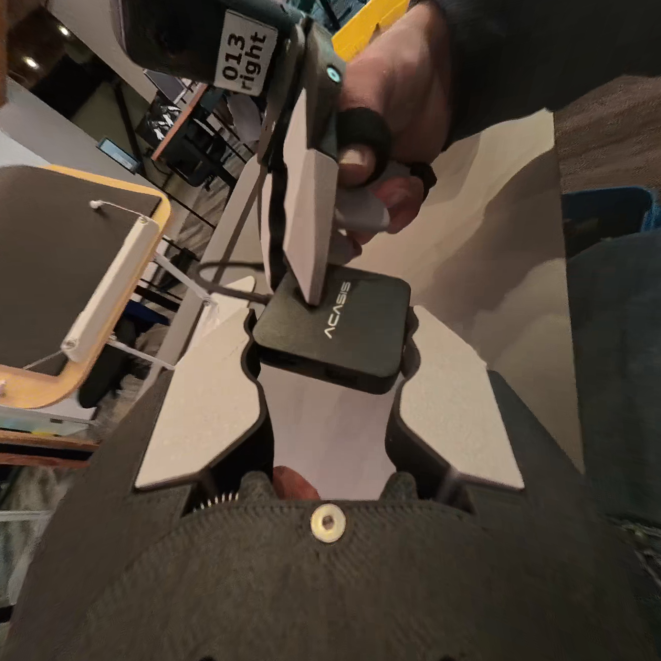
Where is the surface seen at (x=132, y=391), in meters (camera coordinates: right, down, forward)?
(-2.022, 0.624, 2.830)

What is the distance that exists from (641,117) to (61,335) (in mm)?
1592

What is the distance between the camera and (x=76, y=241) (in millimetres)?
383

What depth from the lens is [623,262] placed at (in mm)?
213

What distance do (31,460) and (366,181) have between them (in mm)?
2949

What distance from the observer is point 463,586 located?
0.137 feet

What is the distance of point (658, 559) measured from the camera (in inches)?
5.22

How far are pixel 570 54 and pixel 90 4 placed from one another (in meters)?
8.414

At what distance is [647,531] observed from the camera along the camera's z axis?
0.138 m

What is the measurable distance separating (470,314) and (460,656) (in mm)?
215

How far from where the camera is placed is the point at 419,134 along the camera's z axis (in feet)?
0.588

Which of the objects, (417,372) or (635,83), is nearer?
(417,372)

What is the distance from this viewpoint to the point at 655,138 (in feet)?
2.755

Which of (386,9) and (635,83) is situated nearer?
(386,9)

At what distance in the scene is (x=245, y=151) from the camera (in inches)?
156.66

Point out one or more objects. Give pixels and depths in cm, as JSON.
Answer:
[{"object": "black HDMI switch", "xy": [357, 322], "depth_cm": 11.7}, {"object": "wood-rimmed chair", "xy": [71, 250], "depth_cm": 37.7}]

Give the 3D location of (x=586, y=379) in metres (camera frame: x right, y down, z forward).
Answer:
(0.176, 0.034, 0.191)

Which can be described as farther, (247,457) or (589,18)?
(589,18)
